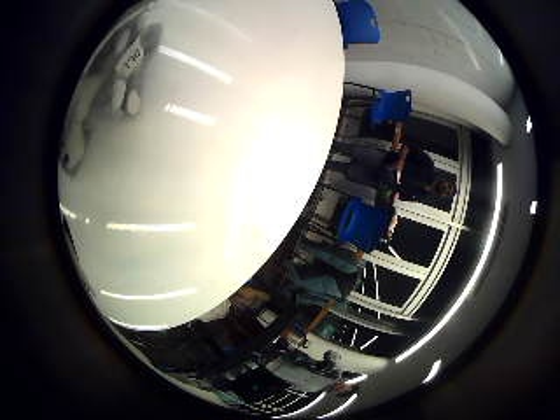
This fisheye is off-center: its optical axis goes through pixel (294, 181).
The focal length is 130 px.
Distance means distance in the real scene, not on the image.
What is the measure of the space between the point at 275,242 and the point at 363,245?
1140 mm

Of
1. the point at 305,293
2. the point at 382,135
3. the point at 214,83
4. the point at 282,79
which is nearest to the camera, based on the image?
the point at 214,83

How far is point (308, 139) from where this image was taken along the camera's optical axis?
301mm

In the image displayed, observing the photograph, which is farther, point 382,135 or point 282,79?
point 382,135

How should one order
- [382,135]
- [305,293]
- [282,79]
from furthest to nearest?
[382,135], [305,293], [282,79]

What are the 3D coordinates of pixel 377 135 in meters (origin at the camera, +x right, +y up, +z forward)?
(1.628, 0.843, 2.348)

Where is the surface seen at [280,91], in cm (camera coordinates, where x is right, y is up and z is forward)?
(-2.7, 14.3, 19.6)

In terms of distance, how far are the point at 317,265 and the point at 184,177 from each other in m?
1.56

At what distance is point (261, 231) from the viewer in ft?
0.83

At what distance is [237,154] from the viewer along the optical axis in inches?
6.74

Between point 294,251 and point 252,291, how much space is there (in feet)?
4.82

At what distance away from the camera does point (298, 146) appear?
277 millimetres

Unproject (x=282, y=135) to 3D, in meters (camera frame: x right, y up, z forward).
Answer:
(-0.026, 0.075, 0.231)

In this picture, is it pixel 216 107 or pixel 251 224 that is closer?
pixel 216 107

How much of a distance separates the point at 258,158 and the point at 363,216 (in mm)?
1280

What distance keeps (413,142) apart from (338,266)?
9.696ft

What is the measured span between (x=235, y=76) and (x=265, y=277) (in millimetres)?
2176

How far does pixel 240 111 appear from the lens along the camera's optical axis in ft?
0.51

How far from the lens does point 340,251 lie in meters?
1.19

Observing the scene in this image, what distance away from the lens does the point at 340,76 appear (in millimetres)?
350

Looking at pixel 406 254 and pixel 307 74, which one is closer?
pixel 307 74

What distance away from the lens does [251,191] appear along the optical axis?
0.21 m

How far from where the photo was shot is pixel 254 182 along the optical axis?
21.0 cm
